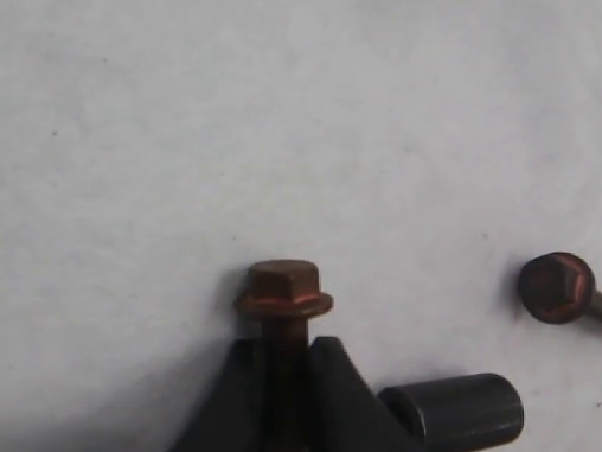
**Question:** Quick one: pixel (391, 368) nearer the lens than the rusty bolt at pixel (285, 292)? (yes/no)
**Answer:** no

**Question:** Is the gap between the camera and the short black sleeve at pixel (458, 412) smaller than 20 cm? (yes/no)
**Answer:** yes

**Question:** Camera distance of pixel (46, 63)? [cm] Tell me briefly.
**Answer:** Close to 10.3 cm.

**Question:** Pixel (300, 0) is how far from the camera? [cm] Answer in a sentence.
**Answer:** I'd estimate 12.7 cm.

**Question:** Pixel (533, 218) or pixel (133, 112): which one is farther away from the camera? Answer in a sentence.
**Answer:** The more distant is pixel (533, 218).

